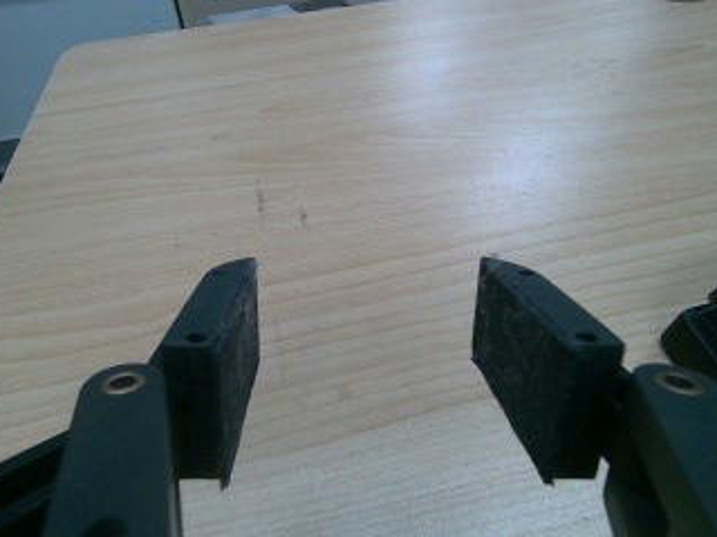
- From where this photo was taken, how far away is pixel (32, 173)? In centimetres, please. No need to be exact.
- 28cm
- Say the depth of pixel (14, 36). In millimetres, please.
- 1145mm
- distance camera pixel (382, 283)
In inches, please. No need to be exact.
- 8in
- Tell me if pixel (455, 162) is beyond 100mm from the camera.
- yep
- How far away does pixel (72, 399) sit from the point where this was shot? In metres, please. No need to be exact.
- 0.17m
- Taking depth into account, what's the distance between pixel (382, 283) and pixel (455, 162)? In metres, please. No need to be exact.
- 0.10m
